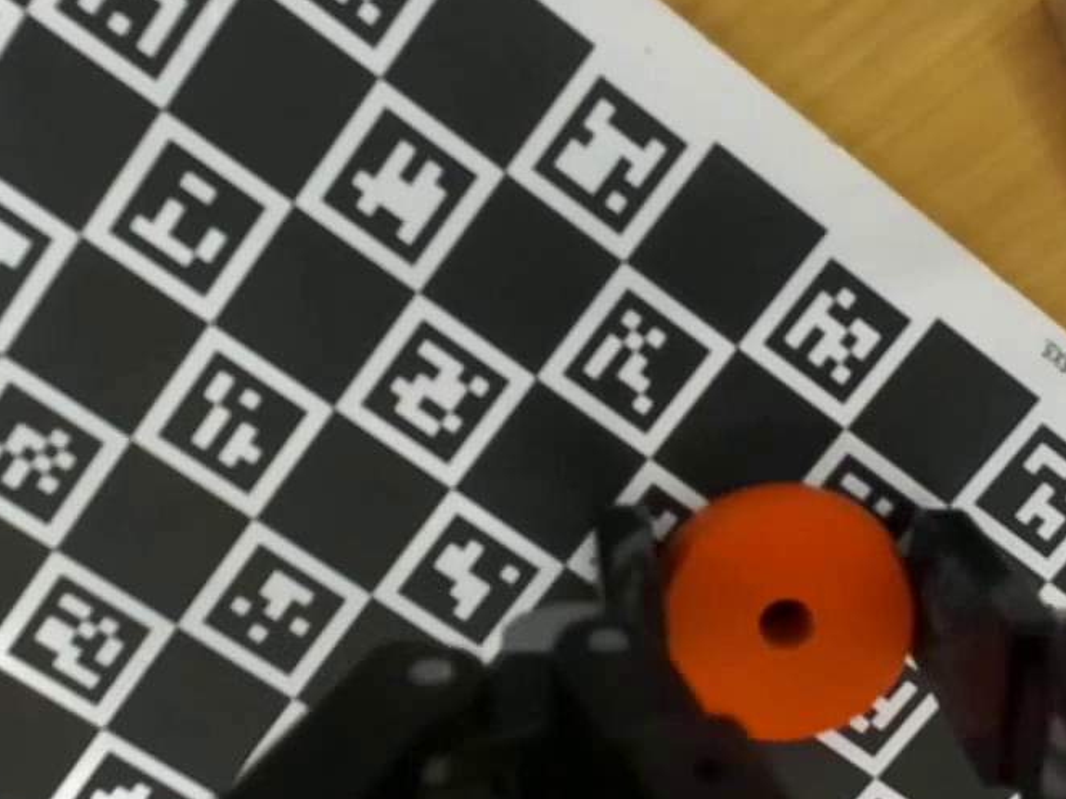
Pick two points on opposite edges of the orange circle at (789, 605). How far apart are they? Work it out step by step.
True size ≈ 3.6 cm
Opposite edges: (789, 485), (789, 740)
Apparent size = 740 - 485 = 255 px
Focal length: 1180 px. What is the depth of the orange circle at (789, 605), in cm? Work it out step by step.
Depth = focal length · true size / apparent size = 1180 · 3.6 / 255 = 16.7 cm
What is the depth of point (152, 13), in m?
0.150
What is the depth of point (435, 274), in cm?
16.0
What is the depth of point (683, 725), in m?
0.104
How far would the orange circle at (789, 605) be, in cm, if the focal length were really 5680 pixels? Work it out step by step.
Depth = focal length · true size / apparent size = 5680 · 3.6 / 255 = 80.2 cm
